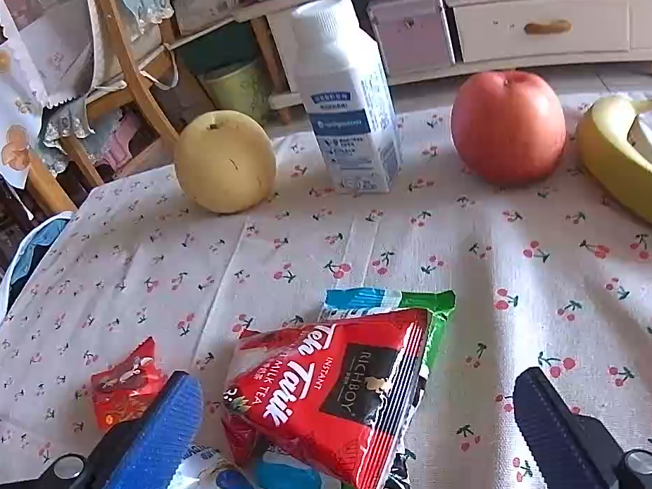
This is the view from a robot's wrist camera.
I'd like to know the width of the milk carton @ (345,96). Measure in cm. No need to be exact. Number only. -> 6
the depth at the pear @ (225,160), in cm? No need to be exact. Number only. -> 30
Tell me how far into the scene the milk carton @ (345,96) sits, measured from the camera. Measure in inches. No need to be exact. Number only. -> 10
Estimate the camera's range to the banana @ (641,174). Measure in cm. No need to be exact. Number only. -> 21
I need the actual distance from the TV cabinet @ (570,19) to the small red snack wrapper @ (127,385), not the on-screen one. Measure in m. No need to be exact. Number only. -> 1.35
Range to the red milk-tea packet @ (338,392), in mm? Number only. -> 170
